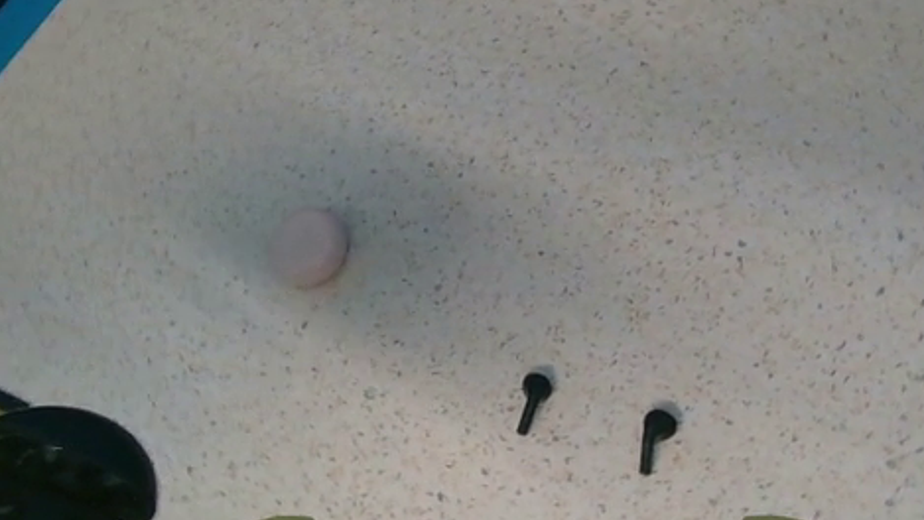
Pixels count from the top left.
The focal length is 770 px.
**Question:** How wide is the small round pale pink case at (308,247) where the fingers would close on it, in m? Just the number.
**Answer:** 0.048

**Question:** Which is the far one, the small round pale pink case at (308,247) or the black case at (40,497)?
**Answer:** small round pale pink case

